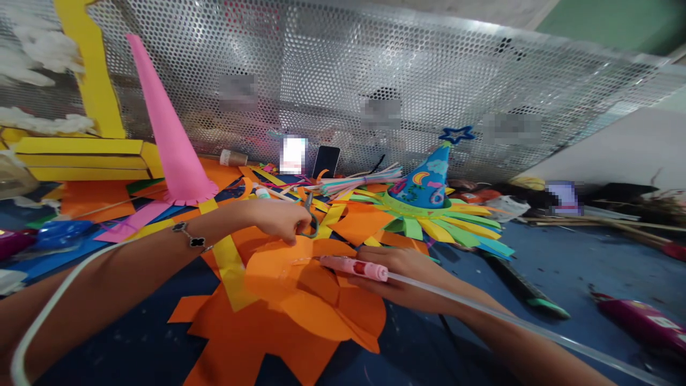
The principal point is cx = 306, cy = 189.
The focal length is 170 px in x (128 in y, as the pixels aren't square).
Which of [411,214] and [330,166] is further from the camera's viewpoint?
[330,166]

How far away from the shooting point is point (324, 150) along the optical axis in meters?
0.53

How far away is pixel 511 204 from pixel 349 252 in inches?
20.74

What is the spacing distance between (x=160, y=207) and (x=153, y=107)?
0.25 metres

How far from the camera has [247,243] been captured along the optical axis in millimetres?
305

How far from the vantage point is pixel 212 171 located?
503mm

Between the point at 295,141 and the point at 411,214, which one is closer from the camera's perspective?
the point at 411,214

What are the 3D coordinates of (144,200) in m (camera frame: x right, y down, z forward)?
(-0.358, 0.032, 0.368)

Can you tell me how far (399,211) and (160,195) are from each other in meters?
0.56

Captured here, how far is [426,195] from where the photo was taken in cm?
37.5

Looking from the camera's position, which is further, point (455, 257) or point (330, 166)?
point (330, 166)

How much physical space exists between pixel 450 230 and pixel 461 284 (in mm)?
175

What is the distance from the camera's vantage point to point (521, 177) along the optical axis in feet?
1.91

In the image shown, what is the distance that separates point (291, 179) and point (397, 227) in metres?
0.34

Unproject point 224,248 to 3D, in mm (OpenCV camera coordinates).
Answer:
(-143, 136, 291)

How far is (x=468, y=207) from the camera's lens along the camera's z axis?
43.6 centimetres

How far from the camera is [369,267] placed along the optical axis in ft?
0.68

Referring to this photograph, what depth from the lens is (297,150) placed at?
517mm

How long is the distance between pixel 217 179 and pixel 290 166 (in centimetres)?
21.7

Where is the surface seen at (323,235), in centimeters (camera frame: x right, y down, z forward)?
(3.6, 12.5, 34.5)

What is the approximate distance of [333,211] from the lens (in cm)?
40.7
